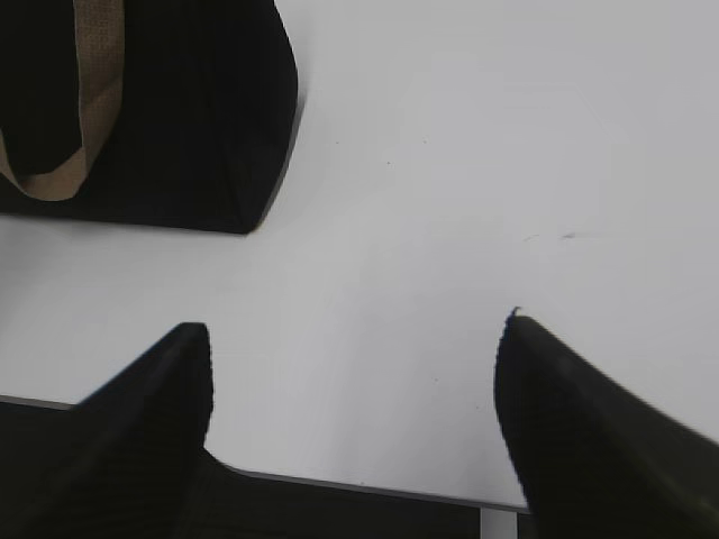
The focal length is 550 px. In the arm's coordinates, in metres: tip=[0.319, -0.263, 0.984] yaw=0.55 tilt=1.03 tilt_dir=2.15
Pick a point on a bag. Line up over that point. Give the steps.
Bag: pixel (193, 154)
Spot straight below the gripper: (368, 521)
Gap right in the picture ≈ -0.106 m
Gap up in the picture ≈ 0.206 m
Picture right, in the arm's axes = (cos(yaw), sin(yaw)) = (cos(0.55), sin(0.55)) = (0.853, 0.523)
Picture up, in the arm's axes = (-sin(yaw), cos(yaw)) = (-0.523, 0.853)
Move = gap right × picture right + gap up × picture up = -0.106 × (0.853, 0.523) + 0.206 × (-0.523, 0.853) = (-0.198, 0.120) m
Goal = tip + move = (0.319, -0.263) + (-0.198, 0.120) = (0.121, -0.143) m
Distance to move = √((-0.198)² + 0.120²) = 0.232 m
Lined up already (within 0.02 m)? 0.232 ≥ 0.02, so no
